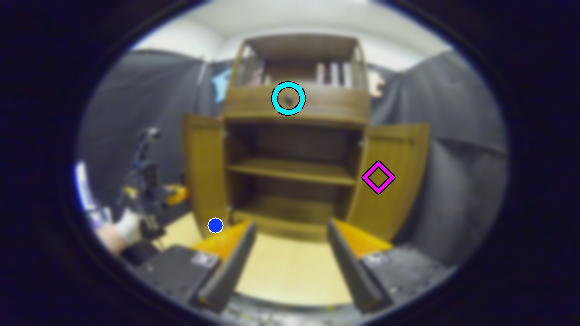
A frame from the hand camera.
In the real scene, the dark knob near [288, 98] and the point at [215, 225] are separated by 58.9 centimetres, point to point.
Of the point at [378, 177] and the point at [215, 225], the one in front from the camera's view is the point at [378, 177].
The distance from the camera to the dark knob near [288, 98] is 43.3 centimetres.
